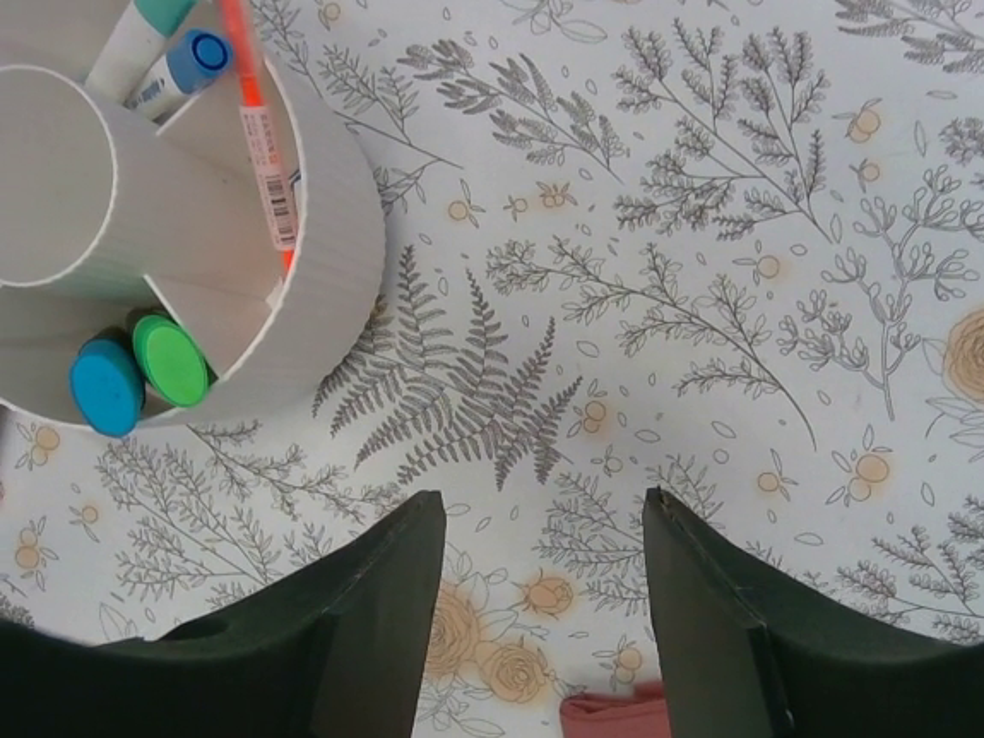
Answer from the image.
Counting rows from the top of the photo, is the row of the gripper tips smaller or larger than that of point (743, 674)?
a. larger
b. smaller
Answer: b.
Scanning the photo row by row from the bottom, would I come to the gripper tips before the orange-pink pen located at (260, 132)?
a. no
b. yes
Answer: b.
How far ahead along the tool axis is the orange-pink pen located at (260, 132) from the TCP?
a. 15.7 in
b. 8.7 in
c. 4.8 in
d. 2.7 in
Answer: c.
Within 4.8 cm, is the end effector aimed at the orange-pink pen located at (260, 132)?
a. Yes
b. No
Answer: b.
